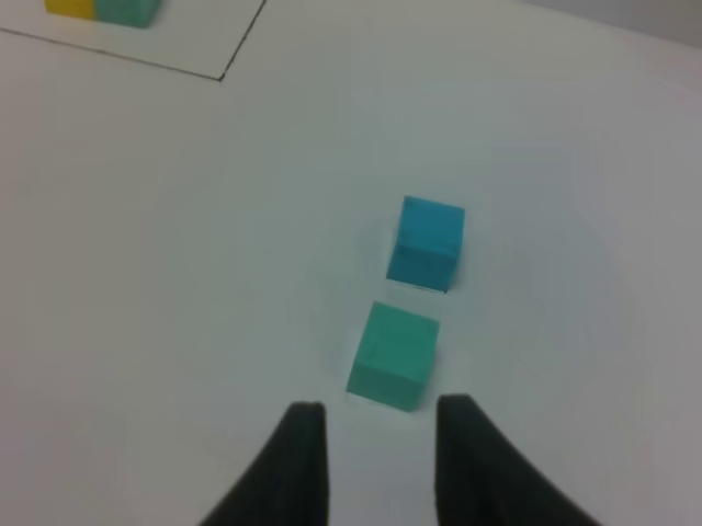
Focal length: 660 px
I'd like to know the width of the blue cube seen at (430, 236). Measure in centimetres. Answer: It's about 3.9 centimetres across.
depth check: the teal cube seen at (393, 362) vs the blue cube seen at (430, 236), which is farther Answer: I'd go with the blue cube.
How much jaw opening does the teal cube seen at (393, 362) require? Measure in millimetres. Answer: I'd put it at 40 millimetres.
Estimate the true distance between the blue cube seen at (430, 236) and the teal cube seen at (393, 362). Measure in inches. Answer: I get 3.6 inches.
